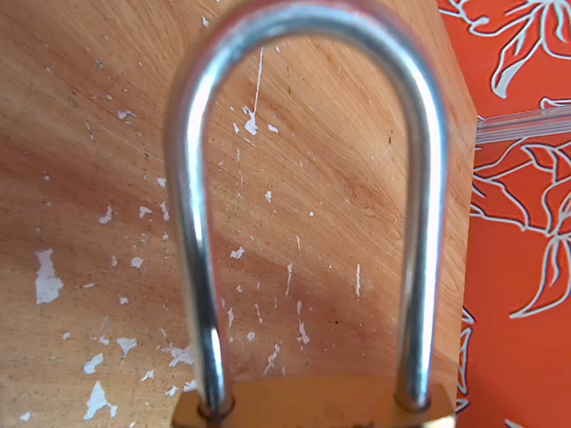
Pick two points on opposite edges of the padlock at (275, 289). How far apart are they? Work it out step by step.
Actual span ≈ 4.7 cm
Edges: (186, 292), (436, 286)
Span in pixels = √((436 − 186)² + (292 − 286)²) = 250 px
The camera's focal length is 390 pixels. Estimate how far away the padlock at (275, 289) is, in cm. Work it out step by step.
Depth = focal length × actual span ÷ span in pixels = 390 × 4.7 ÷ 250 = 7.3 cm
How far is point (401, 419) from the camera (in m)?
0.08
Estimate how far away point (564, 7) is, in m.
0.56
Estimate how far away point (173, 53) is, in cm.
20.1
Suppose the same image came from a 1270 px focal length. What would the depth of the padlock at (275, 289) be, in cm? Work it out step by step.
Depth = focal length × actual span ÷ span in pixels = 1270 × 4.7 ÷ 250 = 23.9 cm
